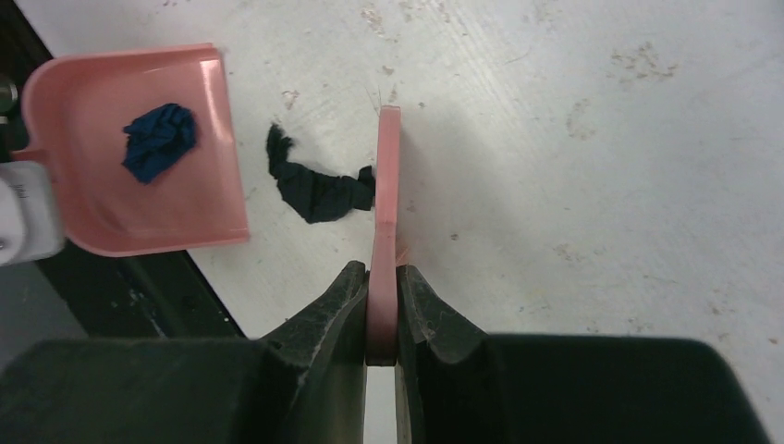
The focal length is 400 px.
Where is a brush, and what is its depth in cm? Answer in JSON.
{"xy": [388, 176], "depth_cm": 17.4}
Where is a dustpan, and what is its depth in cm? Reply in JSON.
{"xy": [222, 139], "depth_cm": 30.5}
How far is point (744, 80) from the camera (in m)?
0.237
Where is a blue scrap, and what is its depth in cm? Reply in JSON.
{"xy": [159, 139], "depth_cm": 29.7}
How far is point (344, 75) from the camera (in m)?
0.278
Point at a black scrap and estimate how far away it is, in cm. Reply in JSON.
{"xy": [314, 190], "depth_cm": 29.4}
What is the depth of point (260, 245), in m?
0.317
